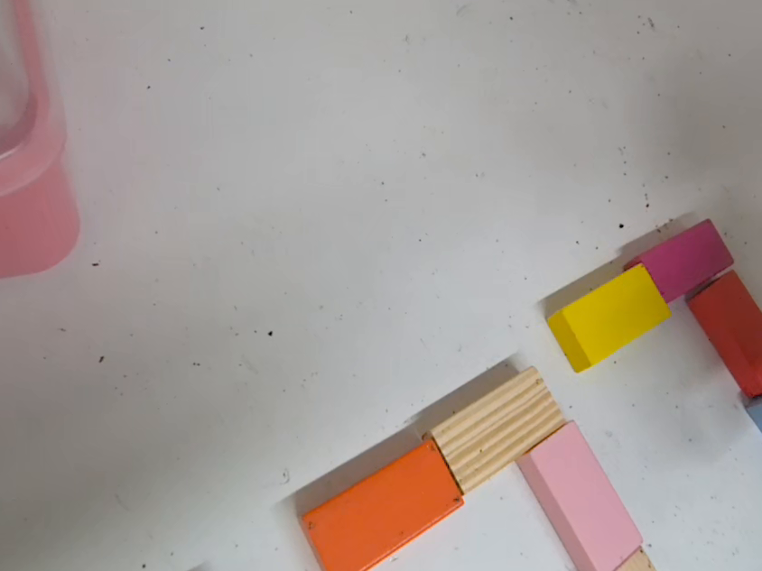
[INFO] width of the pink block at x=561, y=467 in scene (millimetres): 31
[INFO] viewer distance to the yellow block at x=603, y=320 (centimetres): 29.7
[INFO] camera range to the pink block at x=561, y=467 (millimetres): 266
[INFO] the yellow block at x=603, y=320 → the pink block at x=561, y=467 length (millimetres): 74
